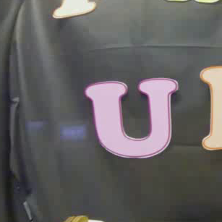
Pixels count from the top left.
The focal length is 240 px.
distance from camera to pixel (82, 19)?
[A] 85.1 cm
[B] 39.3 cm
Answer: [A] 85.1 cm
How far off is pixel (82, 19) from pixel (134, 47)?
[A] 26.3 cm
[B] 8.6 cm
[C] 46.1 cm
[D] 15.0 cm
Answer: [A] 26.3 cm
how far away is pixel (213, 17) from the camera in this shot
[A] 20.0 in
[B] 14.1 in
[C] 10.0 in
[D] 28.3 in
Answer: [D] 28.3 in
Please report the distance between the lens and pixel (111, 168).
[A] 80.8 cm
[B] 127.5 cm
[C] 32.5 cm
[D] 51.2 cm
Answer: [A] 80.8 cm
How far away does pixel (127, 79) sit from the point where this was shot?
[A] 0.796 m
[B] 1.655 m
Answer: [A] 0.796 m
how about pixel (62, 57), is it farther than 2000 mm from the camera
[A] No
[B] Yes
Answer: [A] No
